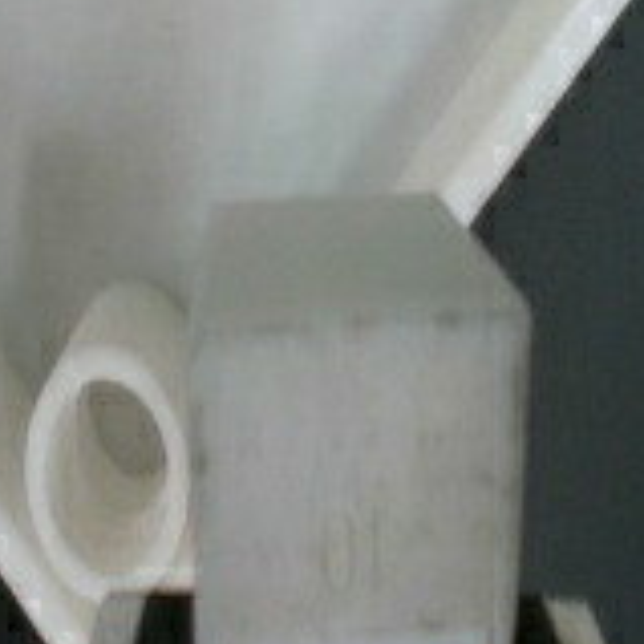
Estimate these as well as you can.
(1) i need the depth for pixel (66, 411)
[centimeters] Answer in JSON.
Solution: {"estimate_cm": 13.3}
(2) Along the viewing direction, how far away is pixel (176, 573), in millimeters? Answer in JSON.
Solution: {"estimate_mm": 139}
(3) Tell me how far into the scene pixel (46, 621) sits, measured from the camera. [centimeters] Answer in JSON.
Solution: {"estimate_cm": 13.6}
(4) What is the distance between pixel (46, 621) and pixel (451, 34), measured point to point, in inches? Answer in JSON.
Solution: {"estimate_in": 4.5}
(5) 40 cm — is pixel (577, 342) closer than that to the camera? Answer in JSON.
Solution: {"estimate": true}
